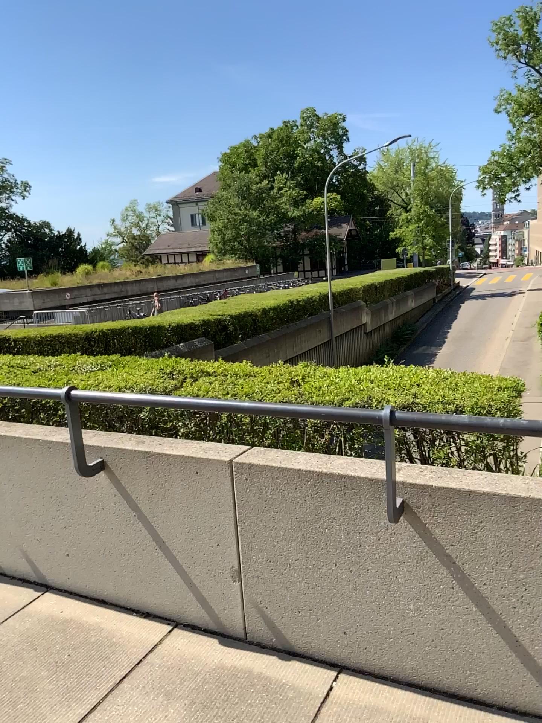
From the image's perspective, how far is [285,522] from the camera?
90.3 inches

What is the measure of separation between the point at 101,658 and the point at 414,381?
2018 mm

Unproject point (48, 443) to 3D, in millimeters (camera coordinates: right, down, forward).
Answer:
(-1048, 424, 2838)

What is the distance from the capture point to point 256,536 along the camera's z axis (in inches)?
93.0

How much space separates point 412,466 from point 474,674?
0.75m

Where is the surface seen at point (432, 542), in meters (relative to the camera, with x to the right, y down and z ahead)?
(0.55, 0.64, 2.04)

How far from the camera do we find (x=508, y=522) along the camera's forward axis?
6.35 feet

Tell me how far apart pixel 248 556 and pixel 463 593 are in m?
0.83

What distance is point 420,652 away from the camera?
2154 mm

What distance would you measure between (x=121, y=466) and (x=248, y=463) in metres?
0.64

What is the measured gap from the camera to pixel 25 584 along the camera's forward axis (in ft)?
9.82

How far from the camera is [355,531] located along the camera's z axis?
7.11 feet

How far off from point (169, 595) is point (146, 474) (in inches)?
22.2

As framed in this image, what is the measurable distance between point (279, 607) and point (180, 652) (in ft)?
1.46

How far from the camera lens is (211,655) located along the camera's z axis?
2391 millimetres

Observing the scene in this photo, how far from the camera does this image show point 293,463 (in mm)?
2256

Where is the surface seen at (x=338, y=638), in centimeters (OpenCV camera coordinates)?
(26, 109, 230)

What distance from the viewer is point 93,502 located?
2750mm
